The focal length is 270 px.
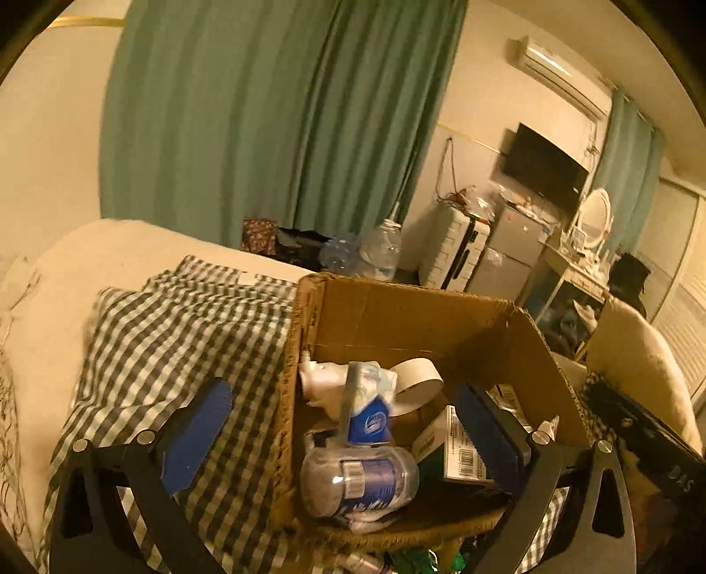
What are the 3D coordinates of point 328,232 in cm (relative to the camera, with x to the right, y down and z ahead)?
(-10.4, -45.6, 179.0)

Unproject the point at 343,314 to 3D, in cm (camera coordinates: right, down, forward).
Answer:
(-0.1, 1.5, 28.7)

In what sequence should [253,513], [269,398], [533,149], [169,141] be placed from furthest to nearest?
[533,149] > [169,141] > [269,398] > [253,513]

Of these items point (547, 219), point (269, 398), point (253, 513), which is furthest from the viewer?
point (547, 219)

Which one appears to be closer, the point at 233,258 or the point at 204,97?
the point at 233,258

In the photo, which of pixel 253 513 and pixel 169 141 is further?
pixel 169 141

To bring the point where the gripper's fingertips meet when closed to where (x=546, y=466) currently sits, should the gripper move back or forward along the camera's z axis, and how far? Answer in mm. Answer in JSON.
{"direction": "back", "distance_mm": 80}

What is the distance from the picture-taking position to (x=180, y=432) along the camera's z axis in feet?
0.22

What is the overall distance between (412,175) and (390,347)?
1595 mm

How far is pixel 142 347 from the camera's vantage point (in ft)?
0.74

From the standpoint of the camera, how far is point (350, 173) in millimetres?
1591

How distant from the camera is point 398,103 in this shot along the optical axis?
132.4cm

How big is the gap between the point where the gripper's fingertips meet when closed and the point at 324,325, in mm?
164

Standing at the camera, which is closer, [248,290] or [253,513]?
[253,513]

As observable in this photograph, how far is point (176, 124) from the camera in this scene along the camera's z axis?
1.955ft

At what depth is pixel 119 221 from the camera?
1.608 feet

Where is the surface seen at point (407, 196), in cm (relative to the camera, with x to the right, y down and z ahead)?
(41.7, -68.5, 167.4)

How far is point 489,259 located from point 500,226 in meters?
0.22

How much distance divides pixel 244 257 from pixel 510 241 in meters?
1.53

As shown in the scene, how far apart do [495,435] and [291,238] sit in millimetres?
1807

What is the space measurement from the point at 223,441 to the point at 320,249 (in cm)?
162.0

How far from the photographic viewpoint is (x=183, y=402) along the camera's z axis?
8.83 inches

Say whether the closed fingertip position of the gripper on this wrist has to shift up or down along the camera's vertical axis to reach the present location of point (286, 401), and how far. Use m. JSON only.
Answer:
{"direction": "down", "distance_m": 0.025}

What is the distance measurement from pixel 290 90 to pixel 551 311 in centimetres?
214.4

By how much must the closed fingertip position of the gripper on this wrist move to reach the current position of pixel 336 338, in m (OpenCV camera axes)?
(-0.008, 0.008, 0.174)

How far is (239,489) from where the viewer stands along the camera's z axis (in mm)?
198

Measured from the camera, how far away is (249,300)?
0.40m
